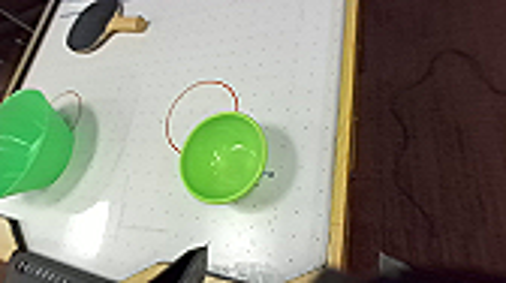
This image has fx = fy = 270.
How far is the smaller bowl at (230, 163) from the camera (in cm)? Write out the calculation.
Physical size ≈ 9.7 cm
Opposite edges: (195, 129), (251, 184)
Apparent size = √((251 - 195)² + (184 - 129)²) = 78 px
Depth = focal length · physical size / apparent size = 270 · 9.7 / 78 = 33.6 cm
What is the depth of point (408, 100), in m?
1.030
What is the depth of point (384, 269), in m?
0.108
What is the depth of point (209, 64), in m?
0.445
